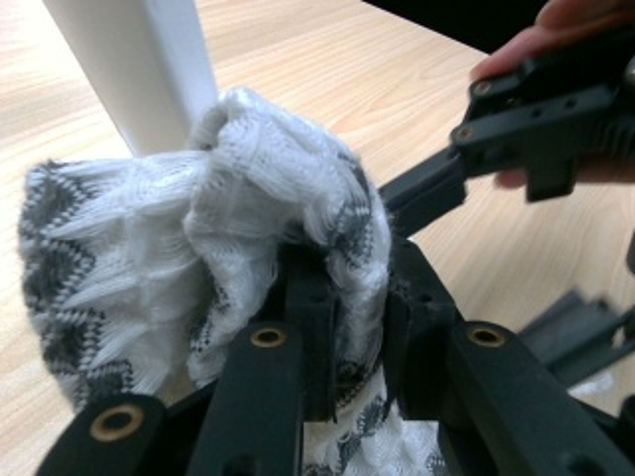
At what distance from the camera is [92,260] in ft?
0.29

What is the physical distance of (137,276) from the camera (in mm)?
89

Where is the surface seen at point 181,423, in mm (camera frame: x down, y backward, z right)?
(28, -64, -20)

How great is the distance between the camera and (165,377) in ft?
0.32

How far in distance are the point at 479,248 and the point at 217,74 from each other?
9.57 inches

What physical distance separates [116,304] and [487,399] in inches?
2.87

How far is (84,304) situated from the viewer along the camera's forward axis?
8.8cm

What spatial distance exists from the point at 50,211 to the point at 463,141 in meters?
0.12

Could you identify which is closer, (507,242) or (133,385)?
(133,385)

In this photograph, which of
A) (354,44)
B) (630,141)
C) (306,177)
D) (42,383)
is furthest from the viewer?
(354,44)

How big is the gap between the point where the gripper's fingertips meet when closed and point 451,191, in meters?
0.06

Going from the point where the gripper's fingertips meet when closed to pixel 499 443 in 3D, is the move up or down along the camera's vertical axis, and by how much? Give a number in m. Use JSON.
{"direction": "down", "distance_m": 0.017}

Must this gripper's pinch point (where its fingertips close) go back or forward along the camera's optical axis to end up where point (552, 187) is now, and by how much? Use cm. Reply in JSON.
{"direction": "forward", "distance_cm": 4.7}

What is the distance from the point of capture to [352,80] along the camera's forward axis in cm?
38.1

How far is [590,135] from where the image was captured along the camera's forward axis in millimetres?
141

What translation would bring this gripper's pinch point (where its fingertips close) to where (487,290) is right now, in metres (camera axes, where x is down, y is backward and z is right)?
(0.021, -0.121, 0.083)

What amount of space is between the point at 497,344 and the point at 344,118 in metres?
0.29

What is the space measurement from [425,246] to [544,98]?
0.371 feet

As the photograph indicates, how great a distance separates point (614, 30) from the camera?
14.4 centimetres

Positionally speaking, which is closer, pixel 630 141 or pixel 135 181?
pixel 135 181

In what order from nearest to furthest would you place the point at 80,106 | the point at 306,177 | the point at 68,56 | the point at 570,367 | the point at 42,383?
1. the point at 306,177
2. the point at 570,367
3. the point at 42,383
4. the point at 80,106
5. the point at 68,56

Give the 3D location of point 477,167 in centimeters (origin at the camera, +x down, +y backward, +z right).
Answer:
(-2.5, -15.0, 5.6)

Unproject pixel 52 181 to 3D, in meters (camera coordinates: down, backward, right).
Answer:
(-0.011, -0.087, -0.054)

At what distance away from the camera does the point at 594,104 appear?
136mm

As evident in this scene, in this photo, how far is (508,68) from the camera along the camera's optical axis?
16.1cm

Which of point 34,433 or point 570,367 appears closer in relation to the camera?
point 570,367

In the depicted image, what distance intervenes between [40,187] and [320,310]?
0.204 feet
